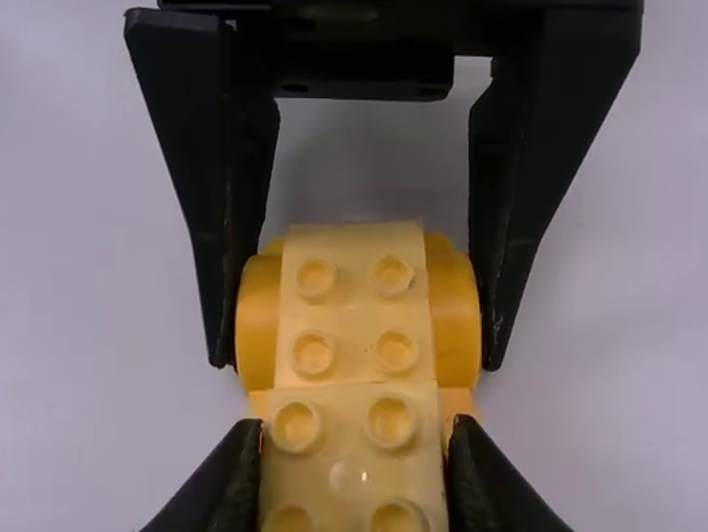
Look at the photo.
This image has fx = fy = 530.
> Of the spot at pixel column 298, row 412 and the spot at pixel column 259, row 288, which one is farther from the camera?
The spot at pixel column 259, row 288
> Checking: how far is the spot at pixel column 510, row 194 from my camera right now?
11.0 centimetres
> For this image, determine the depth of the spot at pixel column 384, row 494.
8.7 centimetres
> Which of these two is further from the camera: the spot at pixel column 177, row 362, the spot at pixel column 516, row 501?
The spot at pixel column 177, row 362
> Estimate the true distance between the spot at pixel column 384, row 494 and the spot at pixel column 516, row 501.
2.8 centimetres
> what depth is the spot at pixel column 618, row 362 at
14.2 centimetres
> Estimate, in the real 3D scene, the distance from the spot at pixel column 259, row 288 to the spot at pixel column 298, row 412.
3.4 centimetres
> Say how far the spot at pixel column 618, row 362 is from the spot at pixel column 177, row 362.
12.1 centimetres
